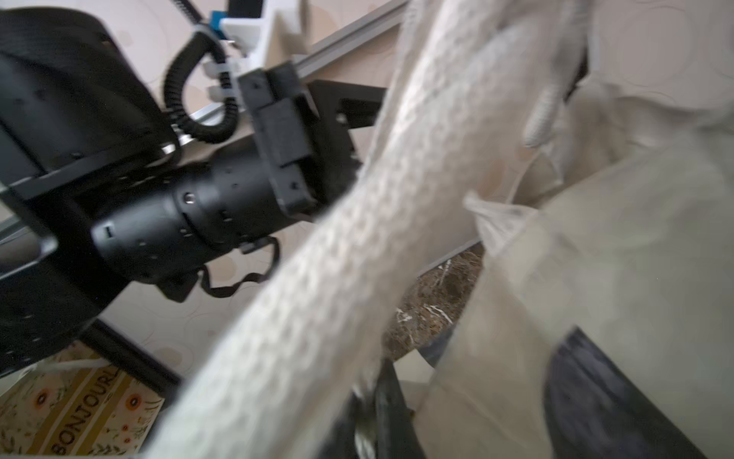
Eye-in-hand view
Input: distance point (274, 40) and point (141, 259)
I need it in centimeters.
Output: 13.8
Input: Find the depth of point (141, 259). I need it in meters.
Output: 0.137
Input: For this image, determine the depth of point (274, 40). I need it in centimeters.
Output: 15.1
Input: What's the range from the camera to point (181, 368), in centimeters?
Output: 57.2
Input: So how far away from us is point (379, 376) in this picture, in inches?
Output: 3.1
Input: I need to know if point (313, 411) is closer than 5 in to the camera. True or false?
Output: true
